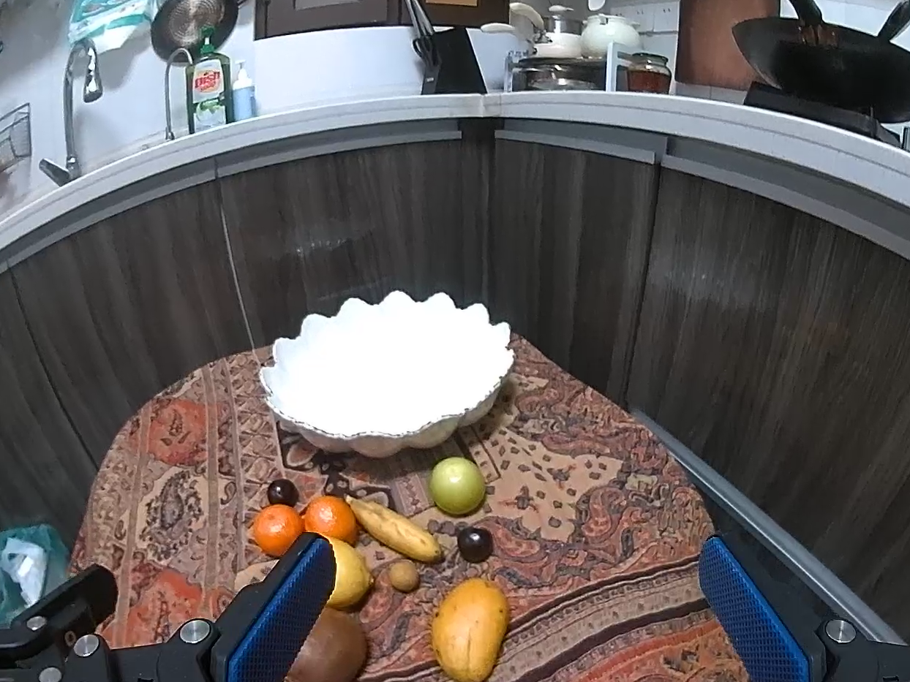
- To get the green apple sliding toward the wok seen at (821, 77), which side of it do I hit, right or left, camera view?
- Left.
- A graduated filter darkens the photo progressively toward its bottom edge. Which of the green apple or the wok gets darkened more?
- The green apple.
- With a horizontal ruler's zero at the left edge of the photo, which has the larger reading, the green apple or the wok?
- The wok.
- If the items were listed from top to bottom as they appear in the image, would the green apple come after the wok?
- Yes.
